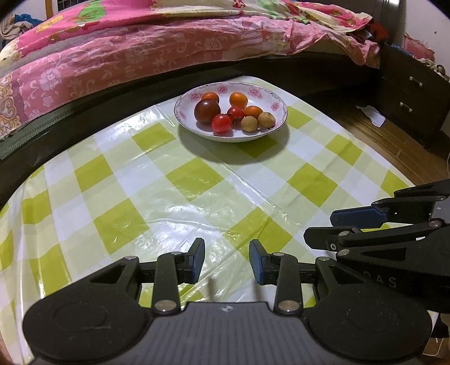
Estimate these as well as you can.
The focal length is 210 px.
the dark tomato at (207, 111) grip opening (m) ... 0.042
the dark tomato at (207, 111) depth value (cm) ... 30.2
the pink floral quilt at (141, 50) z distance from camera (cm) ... 28.7
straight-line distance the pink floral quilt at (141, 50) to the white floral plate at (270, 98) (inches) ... 10.0
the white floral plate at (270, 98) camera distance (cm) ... 34.4
